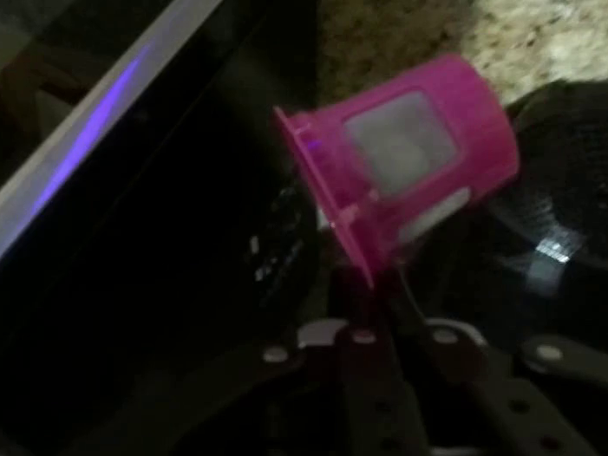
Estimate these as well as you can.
the spot at pixel column 383, row 177 range from camera - 15 centimeters
the tapered magenta plastic cup at column 409, row 153 z-depth - 15 centimeters
sensor-to-spot at pixel column 395, row 364 distance - 12 centimeters
